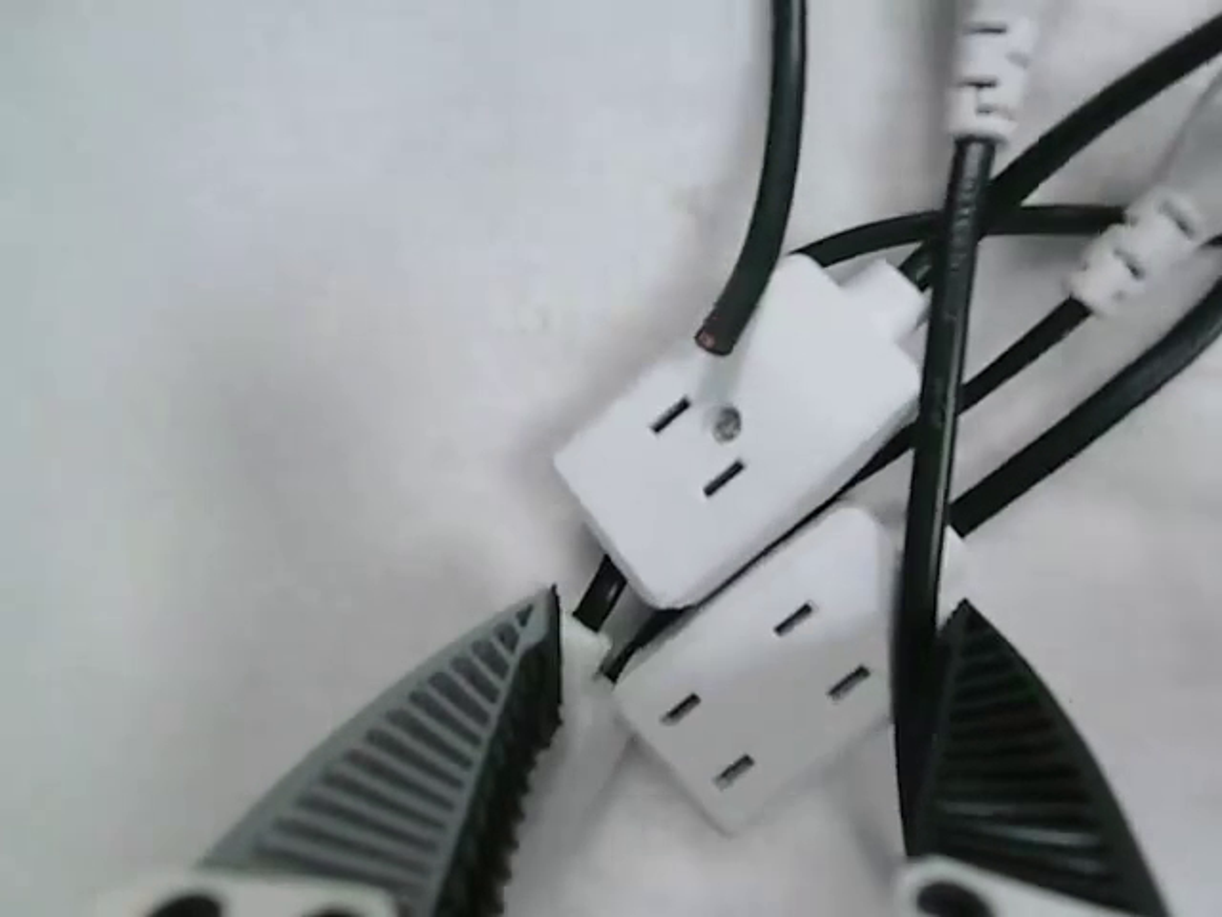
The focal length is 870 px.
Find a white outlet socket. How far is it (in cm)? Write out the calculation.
Position in the image: (764, 688)
Edges: (663, 764), (892, 593)
Size in the image = √((892 - 663)² + (764 - 593)²) = 286 px
Real size ≈ 4.5 cm
Distance = focal length × real size / size in the image = 870 × 4.5 / 286 = 13.7 cm
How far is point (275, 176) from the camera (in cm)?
14.7
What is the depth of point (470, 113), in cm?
13.7
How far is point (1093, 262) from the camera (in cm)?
11.3
